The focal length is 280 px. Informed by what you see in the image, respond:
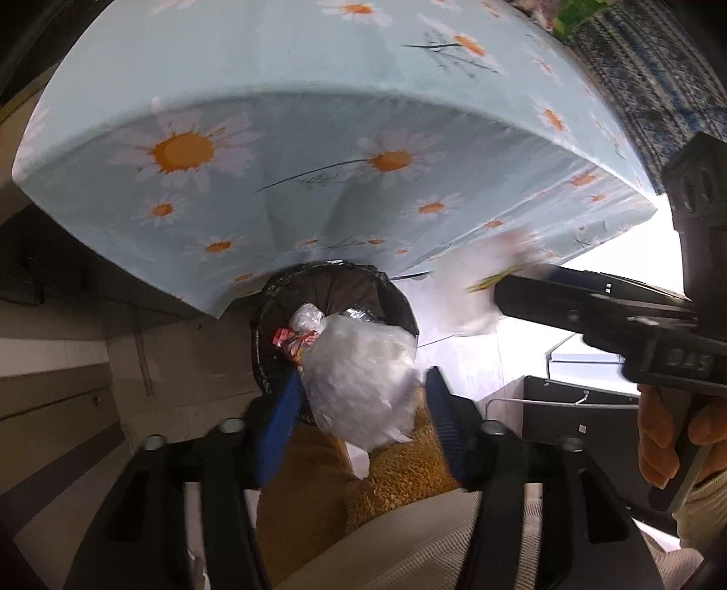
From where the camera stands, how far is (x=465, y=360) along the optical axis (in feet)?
3.668

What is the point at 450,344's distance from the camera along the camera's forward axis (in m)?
1.100

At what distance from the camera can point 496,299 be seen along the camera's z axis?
0.117m

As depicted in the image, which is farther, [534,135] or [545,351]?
[545,351]

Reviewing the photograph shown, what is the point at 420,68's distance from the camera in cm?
8.9

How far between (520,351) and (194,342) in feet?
4.578

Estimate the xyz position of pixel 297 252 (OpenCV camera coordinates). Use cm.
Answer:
(-7.6, -5.7, 30.6)

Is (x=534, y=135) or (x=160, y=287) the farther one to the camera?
(x=160, y=287)

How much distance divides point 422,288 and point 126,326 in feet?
3.604

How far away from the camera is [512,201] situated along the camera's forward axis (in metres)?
0.232

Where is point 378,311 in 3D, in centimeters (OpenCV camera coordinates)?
(2.4, 1.4, 47.3)

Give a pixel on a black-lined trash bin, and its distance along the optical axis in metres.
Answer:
[268, 318], 0.395 metres

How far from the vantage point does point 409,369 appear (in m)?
0.104

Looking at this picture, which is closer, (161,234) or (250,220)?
(161,234)

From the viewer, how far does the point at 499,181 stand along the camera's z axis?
183mm

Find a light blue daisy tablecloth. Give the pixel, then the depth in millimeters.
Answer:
(318, 136), 104 millimeters

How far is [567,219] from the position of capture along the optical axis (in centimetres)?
33.6

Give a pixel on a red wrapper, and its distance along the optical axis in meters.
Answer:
[293,339], 0.454 meters

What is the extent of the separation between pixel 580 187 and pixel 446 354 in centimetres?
95.1

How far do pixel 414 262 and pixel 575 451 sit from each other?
16.97 inches

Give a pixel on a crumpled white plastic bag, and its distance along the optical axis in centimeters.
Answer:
[359,381], 9.4 centimeters
